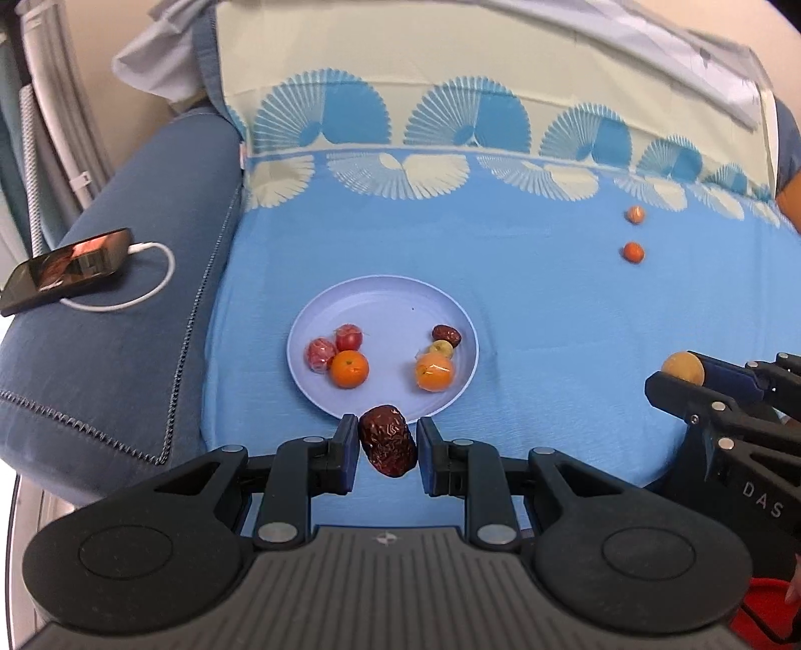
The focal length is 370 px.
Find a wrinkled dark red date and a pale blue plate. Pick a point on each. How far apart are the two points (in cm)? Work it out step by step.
Wrinkled dark red date: at (388, 446), depth ≈ 13.2 cm
Pale blue plate: at (386, 300), depth ≈ 45.4 cm
Offset in the image plane ≈ 8.2 cm
Depth offset = 45.4 - 13.2 = 32.2 cm
Straight-line distance = √(offset in the image plane² + depth offset²) = √(8.2² + 32.2²) = 33.2 cm
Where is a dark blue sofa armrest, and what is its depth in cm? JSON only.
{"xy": [115, 320], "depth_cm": 26.1}
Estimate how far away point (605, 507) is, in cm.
6.1
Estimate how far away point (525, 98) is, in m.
0.63
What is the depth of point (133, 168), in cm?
41.4
